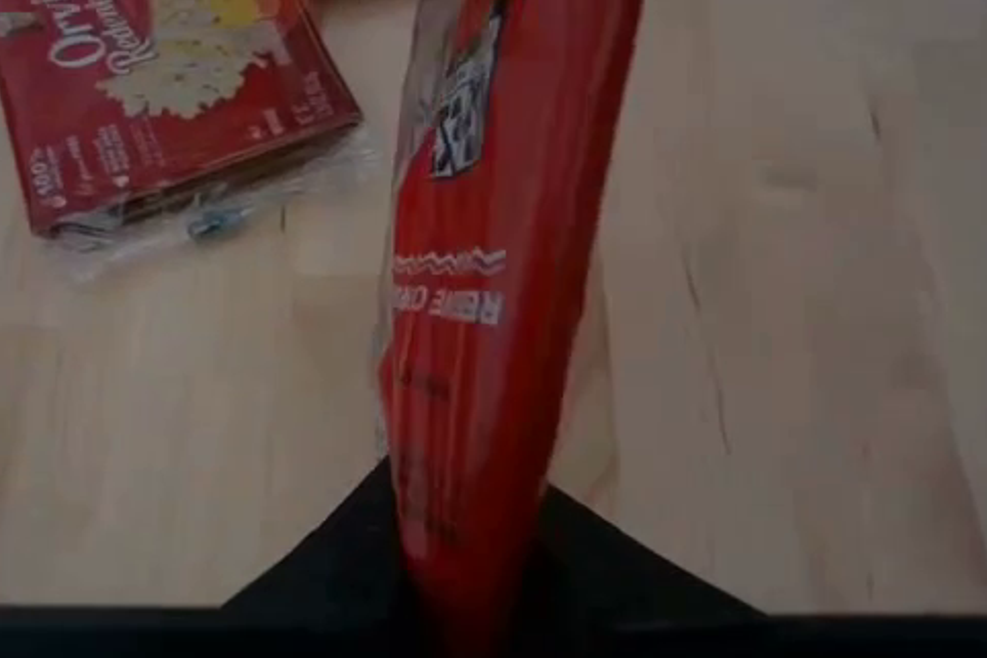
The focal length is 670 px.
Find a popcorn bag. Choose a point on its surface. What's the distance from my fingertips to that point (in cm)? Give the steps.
Where the fingertips would meet: pixel (457, 487), depth ~ 11.0 cm
Popcorn bag: pixel (183, 117), depth ~ 20.2 cm
Ahead = object depth - fingertip depth = 20.2 - 11.0 = 9.2 cm
Right of the fingertips ~ -7.5 cm
Down from the fingertips ~ -9.7 cm
Straight-line distance = sqrt(ahead**2 + right**2 + down**2) = sqrt(9.2**2 + (-7.5)**2 + (-9.7)**2) = 15.3 cm
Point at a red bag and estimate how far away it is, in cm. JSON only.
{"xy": [521, 58], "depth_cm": 5.9}
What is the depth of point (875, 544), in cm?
17.0
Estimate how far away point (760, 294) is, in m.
0.194
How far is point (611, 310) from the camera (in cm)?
19.2
